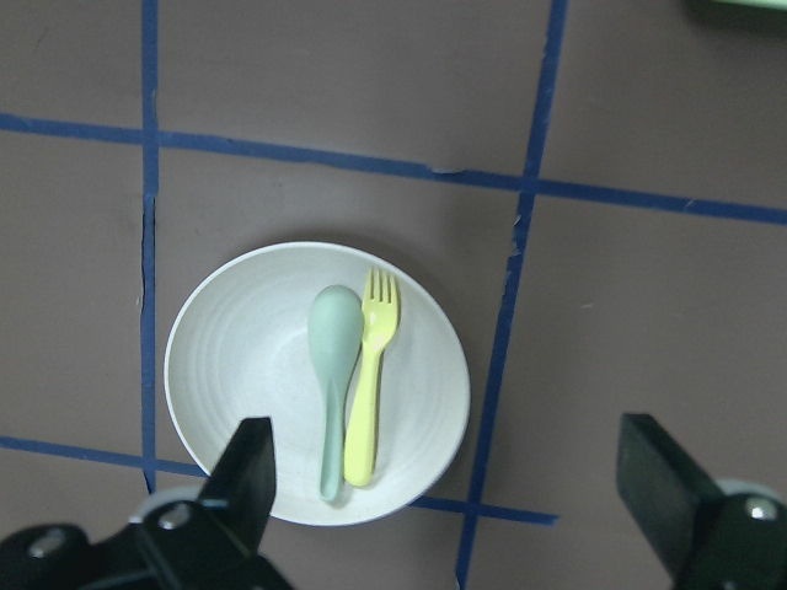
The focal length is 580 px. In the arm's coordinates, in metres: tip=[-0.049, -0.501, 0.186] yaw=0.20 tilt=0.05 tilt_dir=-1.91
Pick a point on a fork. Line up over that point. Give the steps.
Fork: at (381, 291)
Where the gripper would land: (436, 268)
Error right in the picture ≈ -0.035 m
Error up in the picture ≈ -0.012 m
Picture right, in the arm's axes = (cos(yaw), sin(yaw)) = (cos(0.20), sin(0.20)) = (0.980, 0.199)
Picture up, in the arm's axes = (-sin(yaw), cos(yaw)) = (-0.199, 0.980)
Move = error right * picture right + error up * picture up = -0.035 * (0.980, 0.199) + (-0.012) * (-0.199, 0.980) = (-0.032, -0.019) m
Goal = tip + move = (-0.049, -0.501) + (-0.032, -0.019) = (-0.081, -0.520) m
Length of the move = sqrt((-0.032)^2 + (-0.019)^2) = 0.037 m
Lined up before moving (within 0.02 m)? 0.037 >= 0.02, so no
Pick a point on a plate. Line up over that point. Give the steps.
Plate: at (236, 359)
Where the gripper would land: (436, 268)
Error right in the picture ≈ -0.137 m
Error up in the picture ≈ -0.061 m
Picture right, in the arm's axes = (cos(yaw), sin(yaw)) = (cos(0.20), sin(0.20)) = (0.980, 0.199)
Picture up, in the arm's axes = (-sin(yaw), cos(yaw)) = (-0.199, 0.980)
Move = error right * picture right + error up * picture up = -0.137 * (0.980, 0.199) + (-0.061) * (-0.199, 0.980) = (-0.122, -0.087) m
Goal = tip + move = (-0.049, -0.501) + (-0.122, -0.087) = (-0.171, -0.588) m
Length of the move = sqrt((-0.122)^2 + (-0.087)^2) = 0.150 m
Lined up before moving (within 0.02 m)? 0.150 >= 0.02, so no
